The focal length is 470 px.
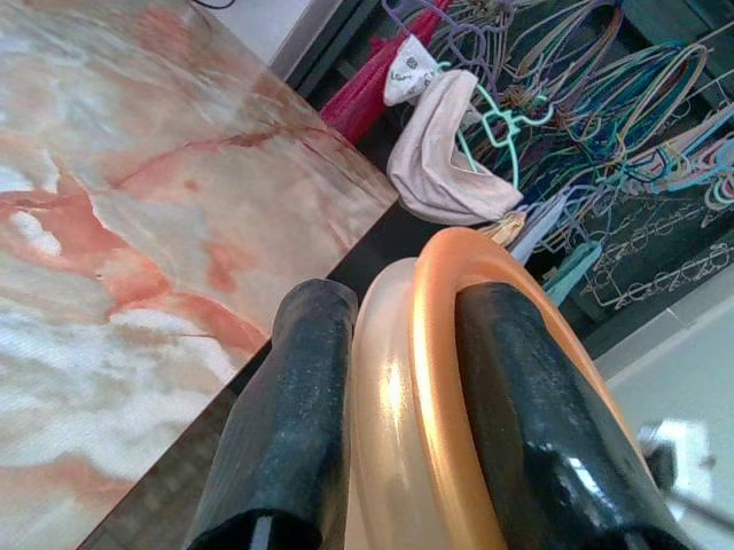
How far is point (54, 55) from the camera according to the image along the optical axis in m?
0.298

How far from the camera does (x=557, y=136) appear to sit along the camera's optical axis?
0.748 m

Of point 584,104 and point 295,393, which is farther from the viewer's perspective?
point 584,104

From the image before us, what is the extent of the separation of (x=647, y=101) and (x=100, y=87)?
75.0 cm

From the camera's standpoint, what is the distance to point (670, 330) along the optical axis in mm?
805

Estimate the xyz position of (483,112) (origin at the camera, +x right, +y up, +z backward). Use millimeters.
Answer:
(171, 246, -695)

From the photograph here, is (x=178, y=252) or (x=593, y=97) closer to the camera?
(x=178, y=252)

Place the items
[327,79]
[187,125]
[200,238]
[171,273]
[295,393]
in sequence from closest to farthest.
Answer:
[295,393], [171,273], [200,238], [187,125], [327,79]

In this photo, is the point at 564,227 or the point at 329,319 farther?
the point at 564,227

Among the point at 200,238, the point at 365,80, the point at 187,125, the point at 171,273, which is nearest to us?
the point at 171,273

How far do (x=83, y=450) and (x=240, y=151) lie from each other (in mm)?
295

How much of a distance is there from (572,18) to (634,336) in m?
0.560

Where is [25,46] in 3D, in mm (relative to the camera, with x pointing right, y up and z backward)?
(-211, 142, -284)

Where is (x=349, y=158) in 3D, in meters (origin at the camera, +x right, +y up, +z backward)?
(-0.028, 0.159, -0.628)

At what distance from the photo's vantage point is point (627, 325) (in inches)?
33.85

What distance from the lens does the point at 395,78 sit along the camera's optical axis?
67.7 centimetres

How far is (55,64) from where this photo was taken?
11.48 inches

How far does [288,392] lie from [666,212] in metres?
0.894

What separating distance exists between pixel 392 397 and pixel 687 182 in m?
0.845

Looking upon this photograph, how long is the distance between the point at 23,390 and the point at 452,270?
0.144 metres

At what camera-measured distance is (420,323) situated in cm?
8.0

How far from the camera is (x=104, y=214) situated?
0.230 m

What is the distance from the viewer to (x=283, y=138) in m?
0.498
